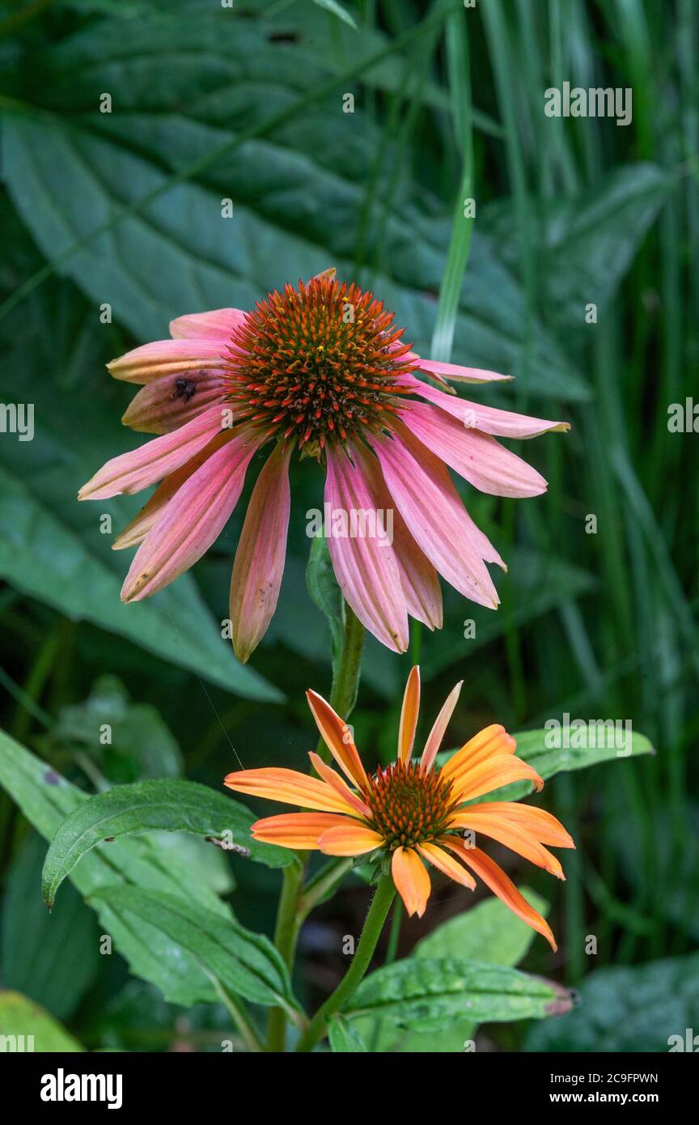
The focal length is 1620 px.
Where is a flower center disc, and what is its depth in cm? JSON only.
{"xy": [317, 363], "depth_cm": 28.8}
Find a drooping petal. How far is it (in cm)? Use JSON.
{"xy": [260, 554], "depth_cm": 27.1}
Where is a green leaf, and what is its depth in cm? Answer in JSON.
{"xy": [154, 817], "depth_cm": 28.6}
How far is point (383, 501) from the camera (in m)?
0.28
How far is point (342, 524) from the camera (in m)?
0.27
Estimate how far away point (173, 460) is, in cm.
27.5
